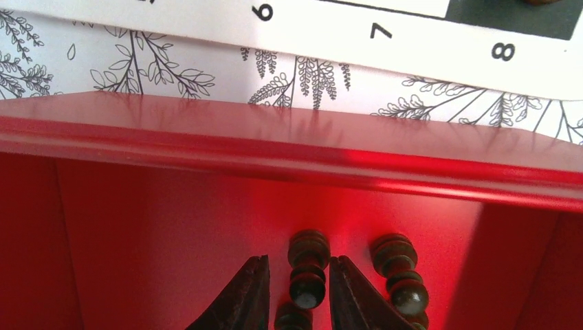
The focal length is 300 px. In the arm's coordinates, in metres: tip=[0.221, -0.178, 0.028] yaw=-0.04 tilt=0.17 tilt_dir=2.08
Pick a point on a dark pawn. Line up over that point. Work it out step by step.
Dark pawn: pixel (309, 252)
Spot straight below the gripper: (299, 264)
Gap right in the picture ≈ 0.002 m
Gap up in the picture ≈ 0.000 m
Picture right, in the arm's axes = (cos(yaw), sin(yaw)) = (cos(-0.04), sin(-0.04)) = (0.999, -0.040)
Picture up, in the arm's axes = (-sin(yaw), cos(yaw)) = (0.040, 0.999)
Move = gap right · picture right + gap up · picture up = 0.002 · (0.999, -0.040) + 0.000 · (0.040, 0.999) = (0.002, 0.000) m
Goal = tip + move = (0.221, -0.178) + (0.002, 0.000) = (0.223, -0.178) m
Length of the move = √(0.002² + 0.000²) = 0.002 m
Lined up already (within 0.02 m)? 0.002 < 0.02, so yes
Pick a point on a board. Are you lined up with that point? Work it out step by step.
Board: pixel (500, 45)
Spot straight below the gripper: (299, 264)
Gap right in the picture ≈ 0.060 m
Gap up in the picture ≈ 0.068 m
Picture right, in the arm's axes = (cos(yaw), sin(yaw)) = (cos(-0.04), sin(-0.04)) = (0.999, -0.040)
Picture up, in the arm's axes = (-sin(yaw), cos(yaw)) = (0.040, 0.999)
Move = gap right · picture right + gap up · picture up = 0.060 · (0.999, -0.040) + 0.068 · (0.040, 0.999) = (0.063, 0.066) m
Goal = tip + move = (0.221, -0.178) + (0.063, 0.066) = (0.284, -0.112) m
Length of the move = √(0.063² + 0.066²) = 0.091 m
Lined up (within 0.02 m)? 0.091 ≥ 0.02, so no
